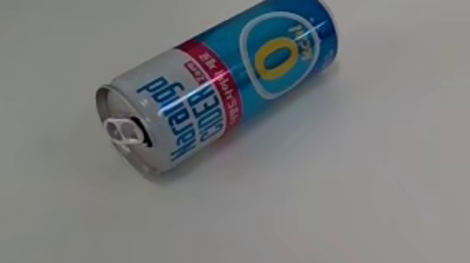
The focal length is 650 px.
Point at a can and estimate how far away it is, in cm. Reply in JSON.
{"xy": [224, 76], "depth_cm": 32.7}
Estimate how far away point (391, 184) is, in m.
0.323
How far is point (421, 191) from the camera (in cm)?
31.8
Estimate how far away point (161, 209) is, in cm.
31.6
